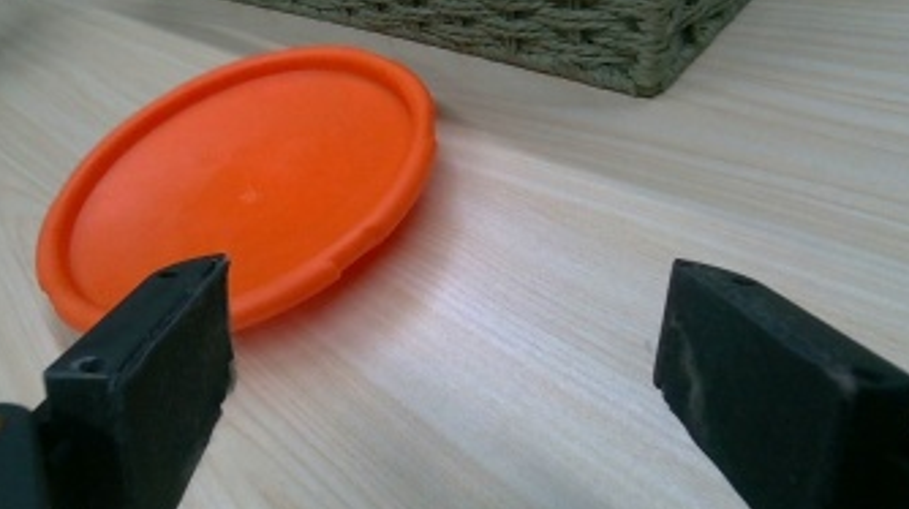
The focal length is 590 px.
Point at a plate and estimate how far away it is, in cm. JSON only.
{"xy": [246, 186], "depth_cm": 22.6}
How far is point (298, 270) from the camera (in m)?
0.164
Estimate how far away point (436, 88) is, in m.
0.249
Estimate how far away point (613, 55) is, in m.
0.206
